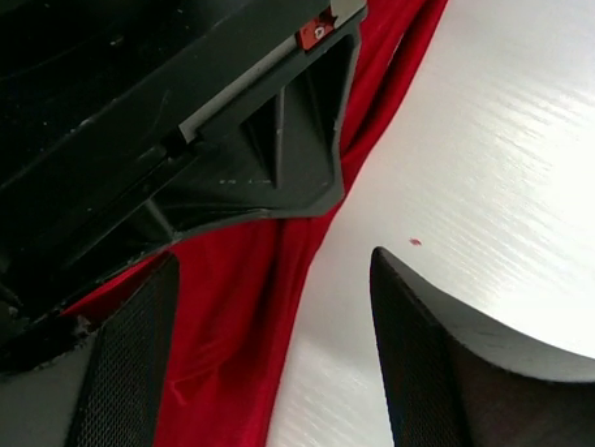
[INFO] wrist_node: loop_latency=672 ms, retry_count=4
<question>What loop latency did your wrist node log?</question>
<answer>672 ms</answer>
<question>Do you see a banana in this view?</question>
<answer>No, there isn't one.</answer>
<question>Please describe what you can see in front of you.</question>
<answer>A piece of red fabric lies in folds on a pale, whitish surface. A large black plastic part covers the upper left of the view, and my dark gripper fingers reach in from the bottom corners.</answer>
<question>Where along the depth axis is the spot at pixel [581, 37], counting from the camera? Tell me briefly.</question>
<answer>Looks like 16.6 centimetres.</answer>
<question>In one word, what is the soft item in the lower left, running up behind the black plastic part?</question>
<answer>Cloth</answer>
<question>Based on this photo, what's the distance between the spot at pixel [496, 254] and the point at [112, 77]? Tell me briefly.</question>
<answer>Straight line: 14.6 centimetres.</answer>
